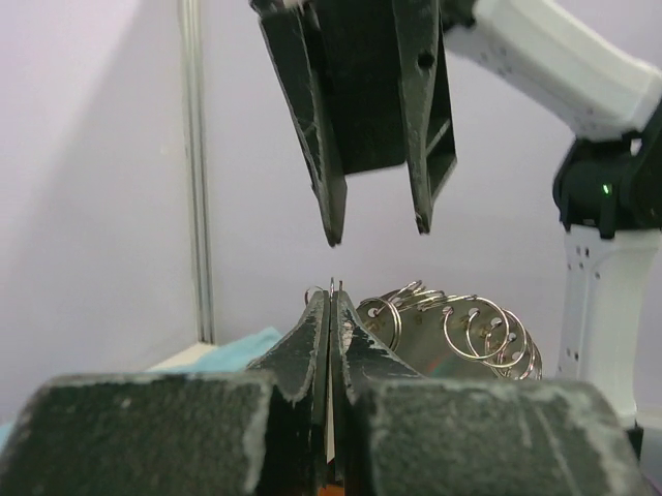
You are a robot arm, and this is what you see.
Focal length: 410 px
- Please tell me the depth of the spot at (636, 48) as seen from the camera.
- 60.6 cm.
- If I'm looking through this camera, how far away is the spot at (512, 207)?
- 69.9 cm.
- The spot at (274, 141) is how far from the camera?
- 85.0 cm.
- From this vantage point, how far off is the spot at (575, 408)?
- 3.2 cm.
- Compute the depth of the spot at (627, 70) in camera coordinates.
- 32.1 cm.
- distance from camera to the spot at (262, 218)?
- 89.3 cm.
